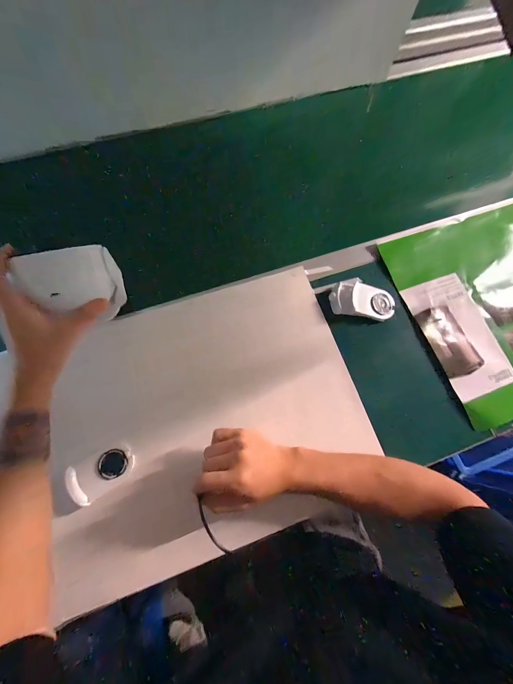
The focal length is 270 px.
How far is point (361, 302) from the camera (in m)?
0.448
